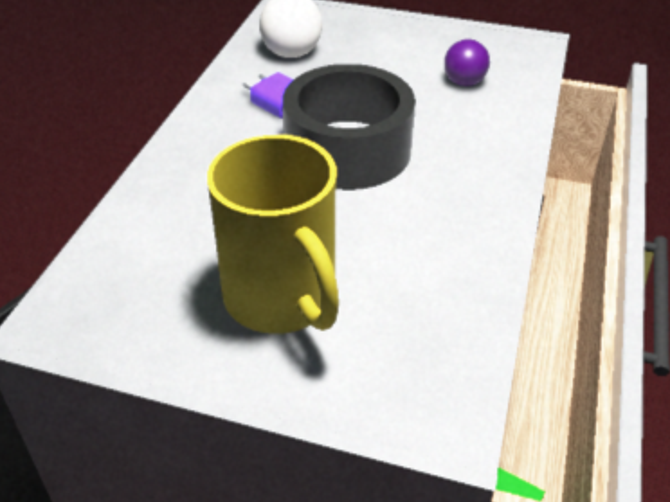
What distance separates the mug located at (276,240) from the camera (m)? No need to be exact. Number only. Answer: 0.43
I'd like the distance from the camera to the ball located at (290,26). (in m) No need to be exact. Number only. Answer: 0.68
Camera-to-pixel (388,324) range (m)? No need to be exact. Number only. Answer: 0.49
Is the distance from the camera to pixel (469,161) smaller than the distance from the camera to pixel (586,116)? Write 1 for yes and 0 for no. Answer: 1
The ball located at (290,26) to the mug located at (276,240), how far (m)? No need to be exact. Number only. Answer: 0.31
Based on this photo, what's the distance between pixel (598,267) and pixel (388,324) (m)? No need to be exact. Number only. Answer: 0.23
